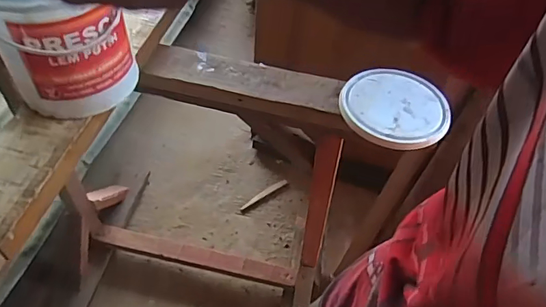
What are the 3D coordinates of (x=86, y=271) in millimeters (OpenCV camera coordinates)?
(-568, 357, 1355)

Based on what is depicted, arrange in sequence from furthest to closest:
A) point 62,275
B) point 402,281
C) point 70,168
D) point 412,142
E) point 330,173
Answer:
point 62,275
point 330,173
point 412,142
point 70,168
point 402,281

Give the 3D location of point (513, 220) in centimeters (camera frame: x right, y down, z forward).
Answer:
(13.8, 3.9, 25.5)

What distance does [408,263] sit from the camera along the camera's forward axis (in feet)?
1.442

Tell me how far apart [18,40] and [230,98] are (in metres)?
0.325

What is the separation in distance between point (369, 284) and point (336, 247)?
105.5cm

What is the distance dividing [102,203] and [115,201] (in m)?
0.080

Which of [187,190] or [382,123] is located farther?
[187,190]

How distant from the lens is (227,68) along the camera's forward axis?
2.547 feet

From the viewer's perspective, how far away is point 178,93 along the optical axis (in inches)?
30.80

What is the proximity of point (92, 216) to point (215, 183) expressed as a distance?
44.4cm

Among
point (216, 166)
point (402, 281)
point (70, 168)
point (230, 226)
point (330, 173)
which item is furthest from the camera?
point (216, 166)

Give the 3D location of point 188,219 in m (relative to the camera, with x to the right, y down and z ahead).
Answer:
(-0.294, 0.230, 1.549)

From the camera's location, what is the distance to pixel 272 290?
1.402m

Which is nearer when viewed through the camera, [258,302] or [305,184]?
[258,302]

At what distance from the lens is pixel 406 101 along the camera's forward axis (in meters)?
0.722

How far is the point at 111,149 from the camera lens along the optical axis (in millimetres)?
1614

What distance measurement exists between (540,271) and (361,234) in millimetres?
1336

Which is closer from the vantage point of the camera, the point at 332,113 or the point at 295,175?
the point at 332,113

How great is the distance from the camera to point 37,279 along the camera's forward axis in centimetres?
128.3

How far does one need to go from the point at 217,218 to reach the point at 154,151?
1.244ft

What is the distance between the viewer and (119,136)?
5.446ft

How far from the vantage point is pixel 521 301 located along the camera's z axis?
24.0 cm
